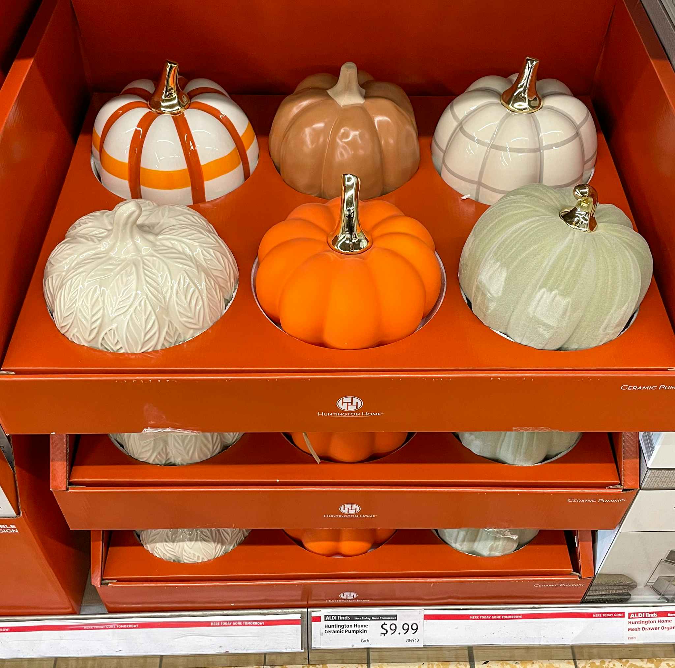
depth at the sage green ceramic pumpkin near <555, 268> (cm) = 102.4
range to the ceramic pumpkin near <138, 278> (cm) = 103.4
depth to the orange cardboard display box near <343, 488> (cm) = 118.0
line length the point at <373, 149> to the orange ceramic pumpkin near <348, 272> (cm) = 16.6
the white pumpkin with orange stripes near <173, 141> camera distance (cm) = 112.9
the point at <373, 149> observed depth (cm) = 114.6
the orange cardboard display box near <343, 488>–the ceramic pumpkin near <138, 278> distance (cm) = 30.6
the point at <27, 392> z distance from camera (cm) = 103.1
